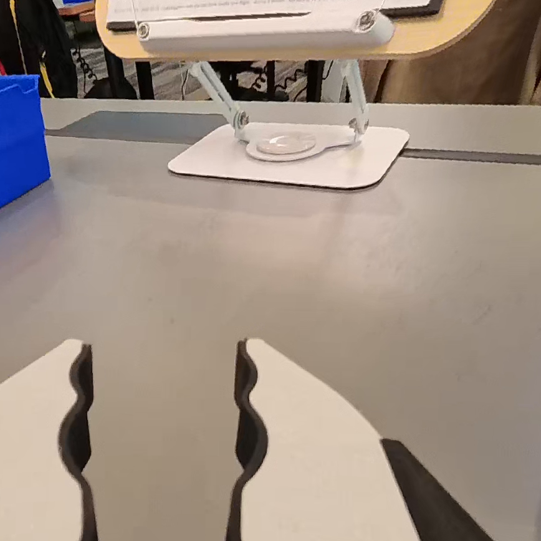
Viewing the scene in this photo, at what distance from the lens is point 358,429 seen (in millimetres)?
96

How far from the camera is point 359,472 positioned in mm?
84

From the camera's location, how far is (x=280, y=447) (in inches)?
3.46

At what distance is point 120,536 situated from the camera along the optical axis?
193 millimetres

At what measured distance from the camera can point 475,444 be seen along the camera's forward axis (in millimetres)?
247

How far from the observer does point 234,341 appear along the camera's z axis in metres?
0.32

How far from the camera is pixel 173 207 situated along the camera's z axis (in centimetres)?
49.5

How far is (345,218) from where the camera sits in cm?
46.1

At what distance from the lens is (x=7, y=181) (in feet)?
1.69
